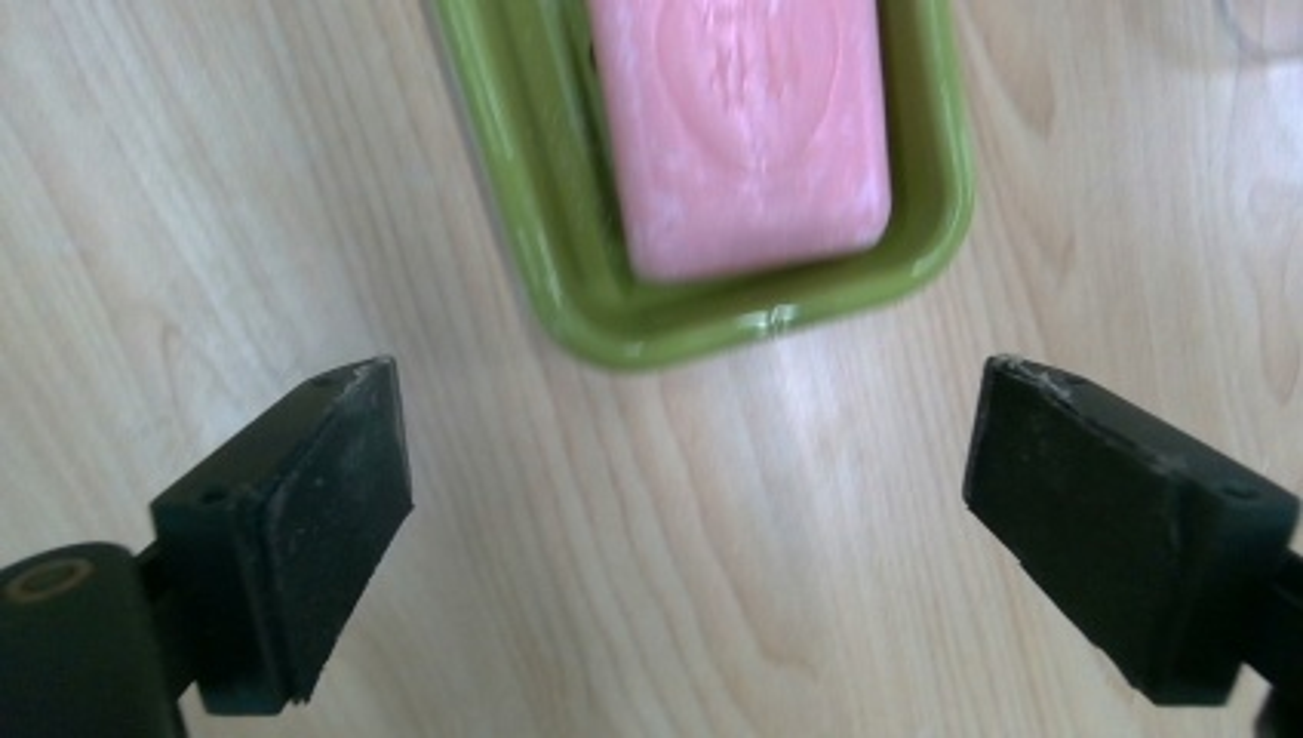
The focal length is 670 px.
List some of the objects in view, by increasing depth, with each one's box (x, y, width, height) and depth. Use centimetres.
- pink soap bar: [587, 0, 304, 283]; 11.6 cm
- green soap dish: [430, 0, 544, 369]; 12.9 cm

